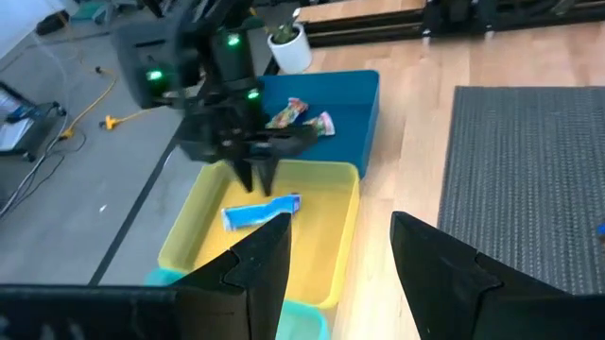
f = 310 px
Comparing pixel <235, 168> with pixel <242, 230>, the nearer to the camera is pixel <235, 168>.
The estimated depth of pixel <549, 91> from the camera is 47 cm.
Along the camera's viewing axis, pixel <277, 305> is 8 cm out.
Of pixel <47, 253> and pixel <88, 134>, the one in front from the camera's view is pixel <47, 253>.
The depth at pixel <576, 229> is 35 cm.
